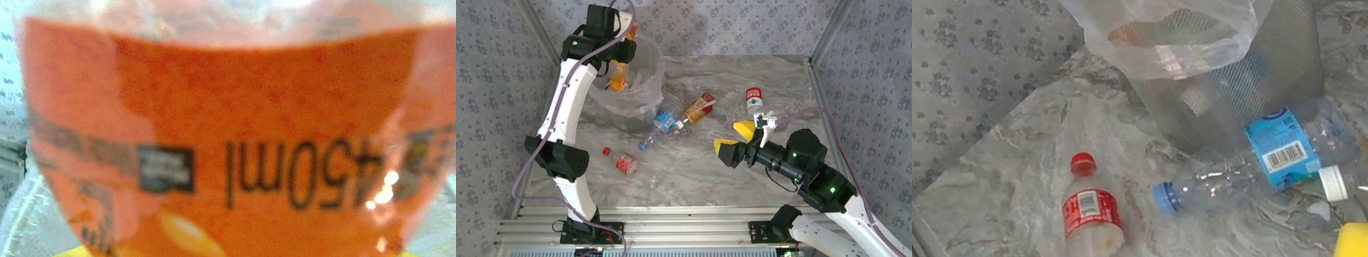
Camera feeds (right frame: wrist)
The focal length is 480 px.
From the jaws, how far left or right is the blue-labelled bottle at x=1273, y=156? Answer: Right: 16.5 cm
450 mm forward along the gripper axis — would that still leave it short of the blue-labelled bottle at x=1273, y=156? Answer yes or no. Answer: No
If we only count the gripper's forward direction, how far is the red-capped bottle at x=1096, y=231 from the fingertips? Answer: 30.0 cm
